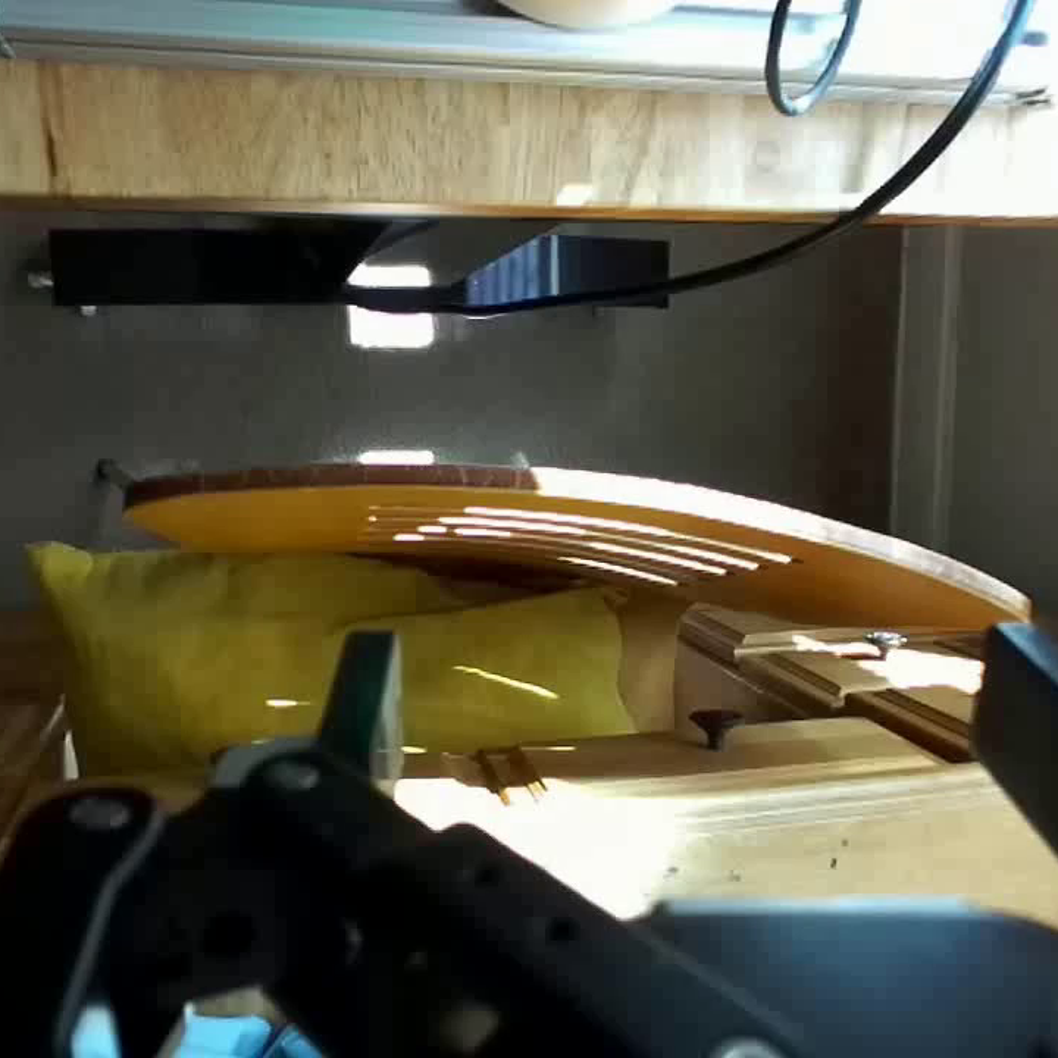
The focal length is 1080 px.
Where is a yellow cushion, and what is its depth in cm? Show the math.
Location: (202, 634)
Opposite edges: (73, 659), (617, 625)
Apparent size = sqrt((617 - 73)^2 + (659 - 625)^2) = 545 px
True size: about 37.0 cm
Depth = focal length * true size / apparent size = 1080 * 37.0 / 545 = 73.3 cm
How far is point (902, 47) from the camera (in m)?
0.678
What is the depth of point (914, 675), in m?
0.748
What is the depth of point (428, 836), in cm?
9.8
